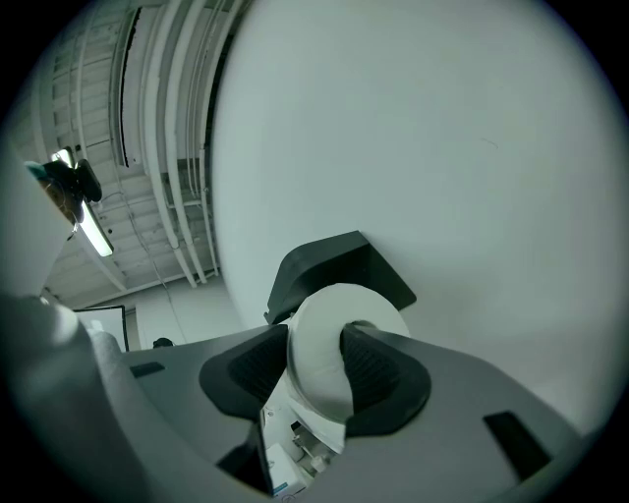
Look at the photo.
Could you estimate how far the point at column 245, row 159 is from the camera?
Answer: Approximately 40.6 centimetres.
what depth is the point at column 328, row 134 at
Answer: Approximately 17.0 centimetres.
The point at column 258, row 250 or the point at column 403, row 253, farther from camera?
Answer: The point at column 258, row 250.
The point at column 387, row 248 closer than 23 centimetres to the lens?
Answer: Yes.
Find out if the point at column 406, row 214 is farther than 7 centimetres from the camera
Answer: Yes.
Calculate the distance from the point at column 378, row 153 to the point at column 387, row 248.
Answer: Approximately 10.2 centimetres.
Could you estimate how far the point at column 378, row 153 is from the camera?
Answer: Approximately 13.3 centimetres.
